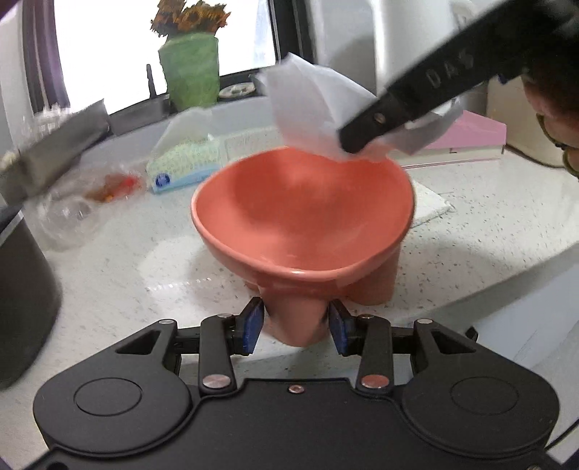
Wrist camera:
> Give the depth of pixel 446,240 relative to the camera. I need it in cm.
Roughly 22 cm from the viewpoint.
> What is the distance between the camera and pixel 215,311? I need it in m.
0.19 m, roughly.
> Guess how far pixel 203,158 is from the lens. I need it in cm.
Around 39 cm.
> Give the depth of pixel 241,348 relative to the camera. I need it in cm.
9 cm or so.
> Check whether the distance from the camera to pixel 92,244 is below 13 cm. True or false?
false
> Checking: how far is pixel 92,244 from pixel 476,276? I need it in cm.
roughly 45 cm
